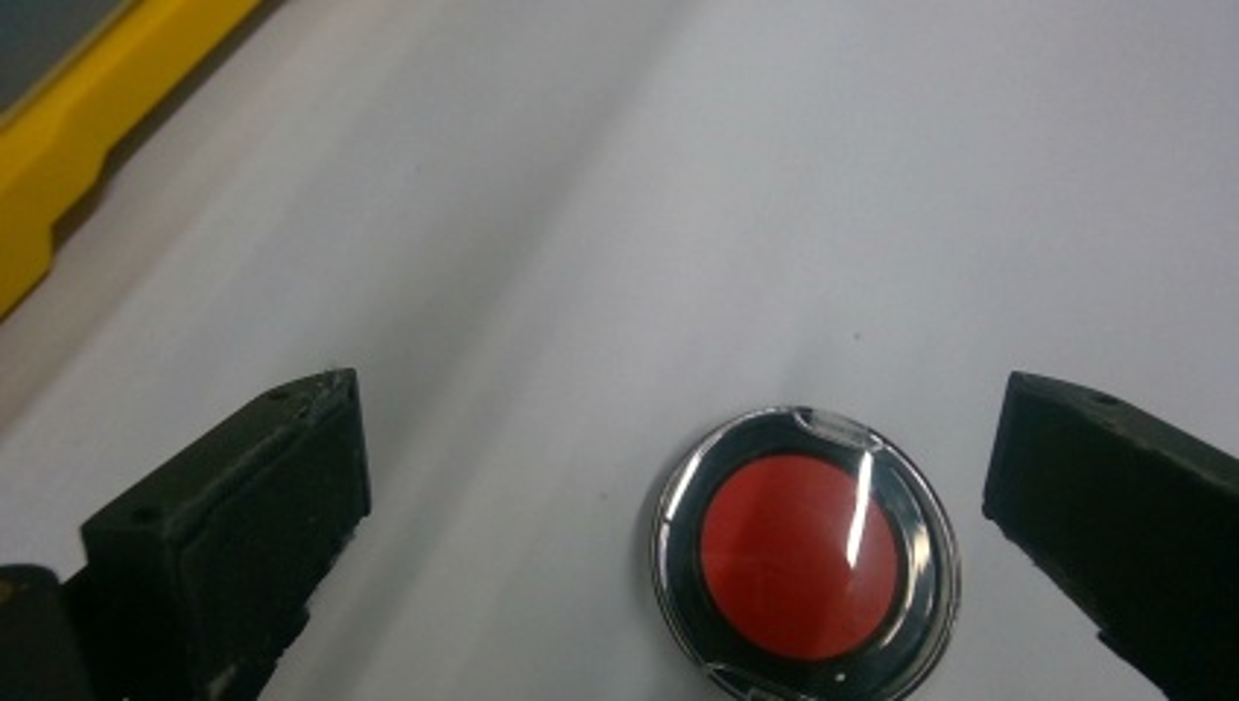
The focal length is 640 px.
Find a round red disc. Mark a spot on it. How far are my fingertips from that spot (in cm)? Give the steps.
Where the fingertips would meet: at (673, 392), depth: about 11.4 cm
Round red disc: at (802, 556), depth: about 13.0 cm
Ahead = object depth - fingertip depth = 13.0 - 11.4 = 1.6 cm
Right of the fingertips: about 2.8 cm
Down from the fingertips: about 3.5 cm
Straight-line distance = sqrt(ahead^2 + right^2 + down^2) = sqrt(1.6^2 + 2.8^2 + 3.5^2) = 4.8 cm
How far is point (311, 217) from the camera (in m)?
0.174
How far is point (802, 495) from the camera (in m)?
0.135
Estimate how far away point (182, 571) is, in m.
0.055
